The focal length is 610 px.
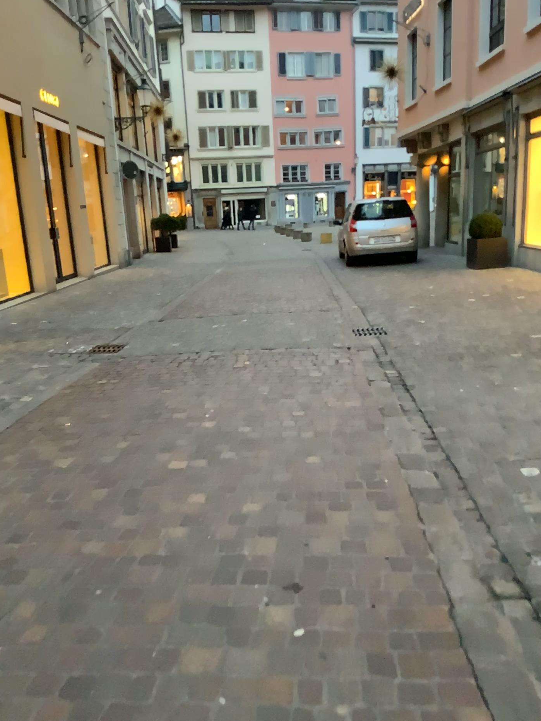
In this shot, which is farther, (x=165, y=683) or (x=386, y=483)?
(x=386, y=483)

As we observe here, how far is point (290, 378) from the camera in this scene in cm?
489

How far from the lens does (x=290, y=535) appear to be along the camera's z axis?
254cm

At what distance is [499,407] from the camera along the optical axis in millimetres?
3979

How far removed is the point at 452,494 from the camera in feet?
9.31

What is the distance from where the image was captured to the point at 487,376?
4691mm

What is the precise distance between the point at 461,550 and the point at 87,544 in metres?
1.51

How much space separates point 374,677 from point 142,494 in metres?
1.55

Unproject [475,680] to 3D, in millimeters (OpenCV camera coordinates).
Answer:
(577, 900, 1730)

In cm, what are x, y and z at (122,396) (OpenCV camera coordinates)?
(-113, 27, 466)

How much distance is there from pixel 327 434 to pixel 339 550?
4.31 ft

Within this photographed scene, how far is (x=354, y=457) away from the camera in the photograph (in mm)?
3320

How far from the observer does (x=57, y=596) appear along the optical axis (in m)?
2.19

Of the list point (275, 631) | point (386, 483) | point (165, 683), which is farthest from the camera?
point (386, 483)

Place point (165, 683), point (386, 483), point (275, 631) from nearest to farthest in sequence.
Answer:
point (165, 683), point (275, 631), point (386, 483)

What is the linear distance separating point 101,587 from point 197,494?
793 millimetres

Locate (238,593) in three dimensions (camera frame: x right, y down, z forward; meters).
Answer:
(-0.11, 0.82, 2.16)

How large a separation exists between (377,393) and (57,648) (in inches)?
117

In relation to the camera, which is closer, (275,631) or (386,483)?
(275,631)

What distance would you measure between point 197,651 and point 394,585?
28.8 inches

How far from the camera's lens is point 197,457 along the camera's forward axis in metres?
3.42

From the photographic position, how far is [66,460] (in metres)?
3.48

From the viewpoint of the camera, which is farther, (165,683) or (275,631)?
(275,631)
